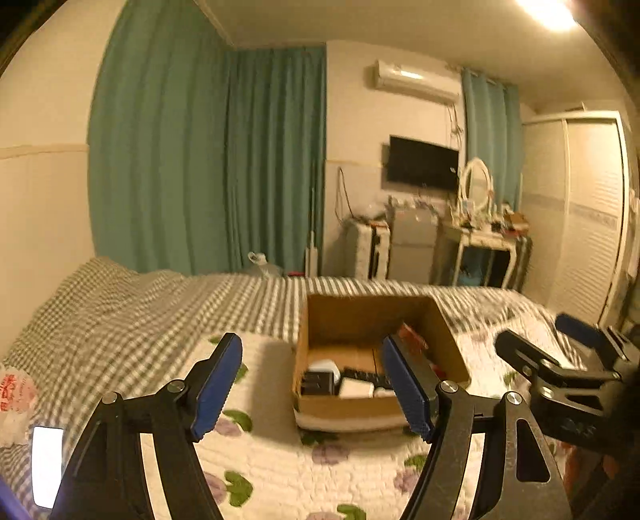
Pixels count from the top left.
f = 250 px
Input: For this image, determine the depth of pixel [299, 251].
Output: The depth is 237.4 centimeters.
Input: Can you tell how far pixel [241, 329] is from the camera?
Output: Somewhere near 44.3 centimeters.
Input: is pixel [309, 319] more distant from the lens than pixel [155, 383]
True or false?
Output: True
